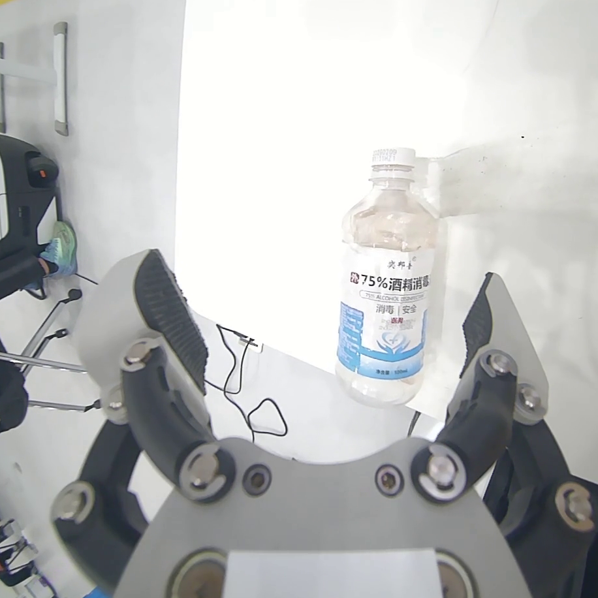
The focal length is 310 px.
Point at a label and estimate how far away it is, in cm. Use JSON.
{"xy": [386, 286], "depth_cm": 20.2}
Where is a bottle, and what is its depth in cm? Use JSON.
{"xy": [389, 234], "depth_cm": 19.7}
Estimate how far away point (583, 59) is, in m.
0.181
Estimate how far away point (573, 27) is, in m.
0.179
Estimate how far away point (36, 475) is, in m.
2.446
